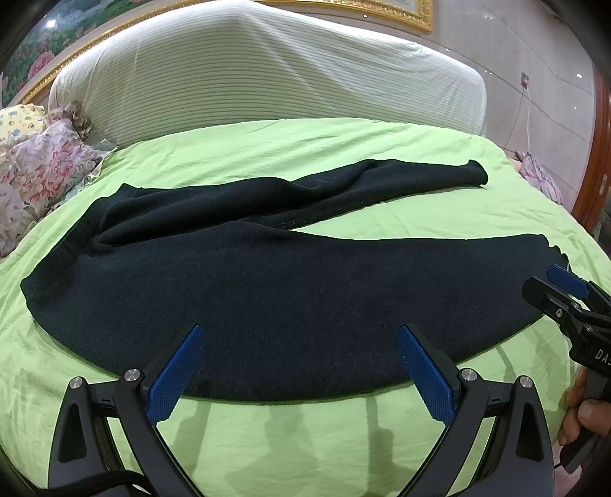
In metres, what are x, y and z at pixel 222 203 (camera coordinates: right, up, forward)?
(-0.087, 0.055, 0.245)

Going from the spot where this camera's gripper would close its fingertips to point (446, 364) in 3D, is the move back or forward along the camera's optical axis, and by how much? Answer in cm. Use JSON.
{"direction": "back", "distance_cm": 6.0}

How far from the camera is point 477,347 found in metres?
0.152

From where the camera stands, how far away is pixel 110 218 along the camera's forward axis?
0.225 metres

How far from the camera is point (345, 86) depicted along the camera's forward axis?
527mm

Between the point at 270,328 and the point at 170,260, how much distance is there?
122 mm

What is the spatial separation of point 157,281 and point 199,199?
4.15 inches

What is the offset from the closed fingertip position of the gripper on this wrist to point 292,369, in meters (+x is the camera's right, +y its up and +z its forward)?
(-0.006, -0.044, 0.017)

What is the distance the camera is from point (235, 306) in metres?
0.180

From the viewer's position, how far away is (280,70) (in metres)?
0.440

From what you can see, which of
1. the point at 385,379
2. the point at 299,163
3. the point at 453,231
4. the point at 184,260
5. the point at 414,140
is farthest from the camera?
the point at 414,140

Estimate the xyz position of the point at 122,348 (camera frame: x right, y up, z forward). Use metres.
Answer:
(-0.147, -0.077, 0.139)

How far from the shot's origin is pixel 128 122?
1.444 ft

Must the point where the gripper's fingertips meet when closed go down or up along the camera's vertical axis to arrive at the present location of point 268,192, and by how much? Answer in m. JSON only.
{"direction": "up", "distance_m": 0.104}

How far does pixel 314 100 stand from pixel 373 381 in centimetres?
62.5

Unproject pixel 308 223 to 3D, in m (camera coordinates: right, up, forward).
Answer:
(0.008, 0.035, 0.271)

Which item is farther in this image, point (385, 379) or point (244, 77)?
point (244, 77)

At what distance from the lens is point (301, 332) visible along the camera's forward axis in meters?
0.168

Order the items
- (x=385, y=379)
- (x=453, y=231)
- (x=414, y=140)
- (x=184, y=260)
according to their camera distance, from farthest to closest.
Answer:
1. (x=414, y=140)
2. (x=453, y=231)
3. (x=184, y=260)
4. (x=385, y=379)

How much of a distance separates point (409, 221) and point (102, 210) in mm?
414

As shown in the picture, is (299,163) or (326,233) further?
(299,163)

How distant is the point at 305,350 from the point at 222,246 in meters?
0.128

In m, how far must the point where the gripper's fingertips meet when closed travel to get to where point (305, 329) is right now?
0.044

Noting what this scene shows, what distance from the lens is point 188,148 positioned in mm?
453

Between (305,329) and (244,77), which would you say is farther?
(244,77)

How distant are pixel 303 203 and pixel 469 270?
20.6cm

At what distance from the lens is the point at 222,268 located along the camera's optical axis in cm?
20.4
